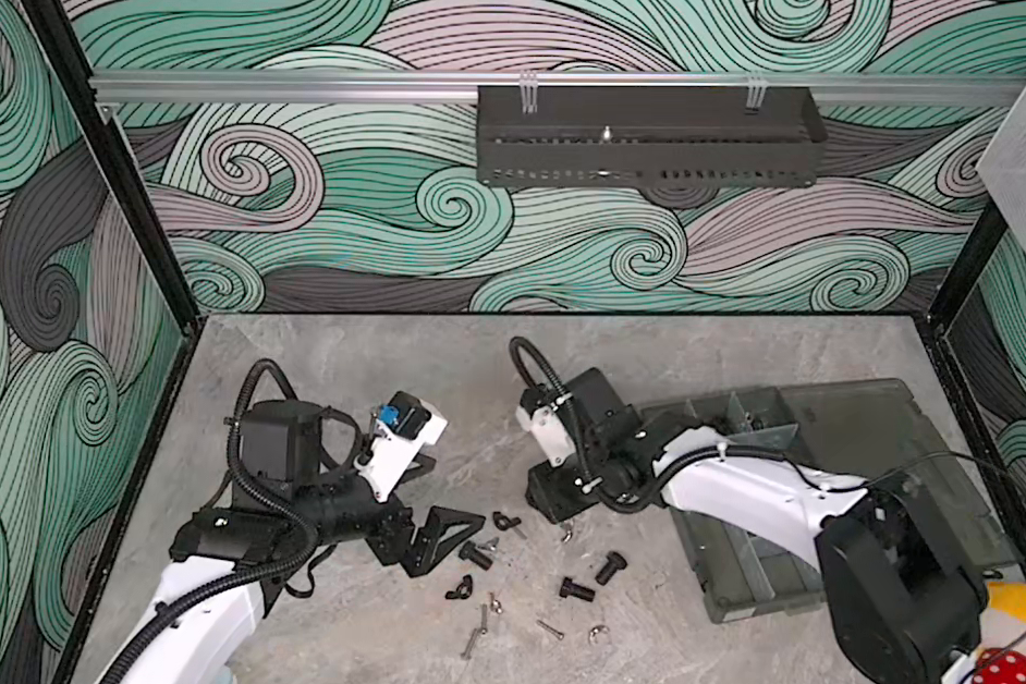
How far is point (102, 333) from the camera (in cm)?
104.7
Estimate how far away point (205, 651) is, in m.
0.509
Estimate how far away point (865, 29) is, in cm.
93.3
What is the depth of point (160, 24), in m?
0.925
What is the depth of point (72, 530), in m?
0.974
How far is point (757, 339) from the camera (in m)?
1.214
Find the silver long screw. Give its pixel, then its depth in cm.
(485, 609), 92.9 cm
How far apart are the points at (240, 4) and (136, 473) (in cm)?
63.5
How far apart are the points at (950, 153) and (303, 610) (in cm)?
102.0
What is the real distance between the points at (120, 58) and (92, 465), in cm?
50.6
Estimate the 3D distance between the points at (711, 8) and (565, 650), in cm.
75.7
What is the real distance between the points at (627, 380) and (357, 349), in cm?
40.9
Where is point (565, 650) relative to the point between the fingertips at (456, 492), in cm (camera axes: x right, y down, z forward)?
11.3, 19.5, 11.1
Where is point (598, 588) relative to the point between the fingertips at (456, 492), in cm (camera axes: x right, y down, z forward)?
15.4, 13.6, 15.6
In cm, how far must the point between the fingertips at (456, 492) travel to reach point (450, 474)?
26.7
